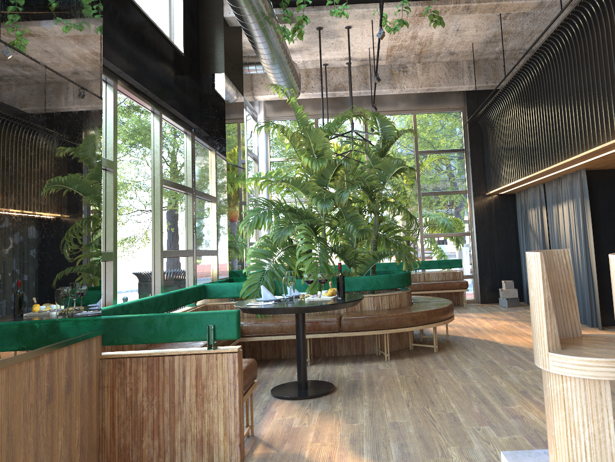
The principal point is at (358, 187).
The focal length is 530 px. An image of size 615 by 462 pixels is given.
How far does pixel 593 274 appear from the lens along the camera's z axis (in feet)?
22.0

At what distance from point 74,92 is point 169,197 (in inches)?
107

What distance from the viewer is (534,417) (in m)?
3.51

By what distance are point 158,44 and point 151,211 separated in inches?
61.5

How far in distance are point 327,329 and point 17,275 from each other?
3407 millimetres

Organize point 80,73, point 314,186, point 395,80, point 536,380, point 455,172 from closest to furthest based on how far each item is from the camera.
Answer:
point 80,73
point 536,380
point 314,186
point 395,80
point 455,172

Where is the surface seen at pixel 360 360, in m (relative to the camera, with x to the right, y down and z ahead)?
(0.02, 1.78, 5.53)

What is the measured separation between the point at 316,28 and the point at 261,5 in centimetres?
280

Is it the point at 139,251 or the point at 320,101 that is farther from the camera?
the point at 320,101

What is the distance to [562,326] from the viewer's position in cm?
244

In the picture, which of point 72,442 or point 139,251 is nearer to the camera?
point 72,442

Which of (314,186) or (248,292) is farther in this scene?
(314,186)

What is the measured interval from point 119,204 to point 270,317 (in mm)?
2057

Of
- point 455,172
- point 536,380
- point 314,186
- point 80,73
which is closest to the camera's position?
point 80,73

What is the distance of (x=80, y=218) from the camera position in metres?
2.88

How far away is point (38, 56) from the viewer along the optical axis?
2.57m

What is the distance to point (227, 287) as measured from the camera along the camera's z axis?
19.3 ft

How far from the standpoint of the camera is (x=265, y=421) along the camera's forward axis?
12.1 ft

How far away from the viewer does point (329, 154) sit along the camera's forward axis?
676cm

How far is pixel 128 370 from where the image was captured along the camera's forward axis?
3008 millimetres

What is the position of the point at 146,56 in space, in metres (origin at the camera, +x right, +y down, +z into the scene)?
(-1.86, -1.15, 4.69)

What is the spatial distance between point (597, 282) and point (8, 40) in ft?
22.2

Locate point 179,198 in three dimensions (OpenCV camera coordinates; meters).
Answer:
(-1.94, 0.11, 5.81)
